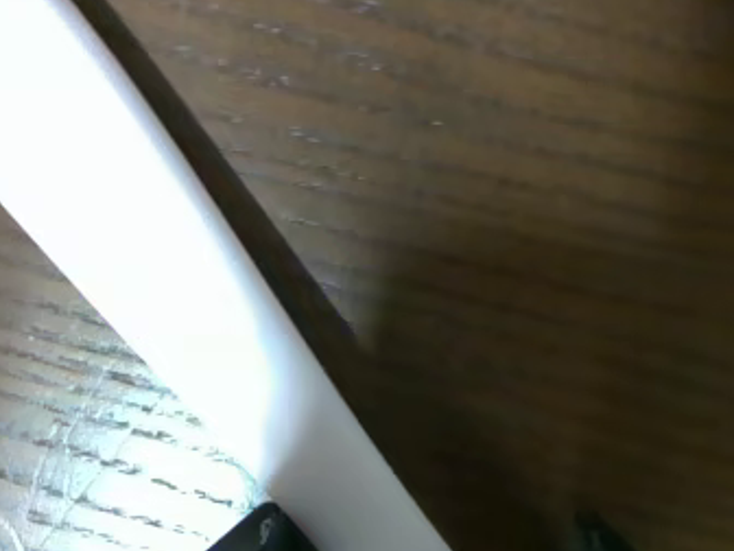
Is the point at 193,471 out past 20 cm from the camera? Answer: No.
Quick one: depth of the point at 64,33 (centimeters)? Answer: 9.1 cm.
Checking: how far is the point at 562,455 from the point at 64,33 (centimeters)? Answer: 8.3 cm.
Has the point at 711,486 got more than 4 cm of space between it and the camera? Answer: Yes.
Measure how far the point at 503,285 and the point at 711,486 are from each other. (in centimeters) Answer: 3.9 cm.
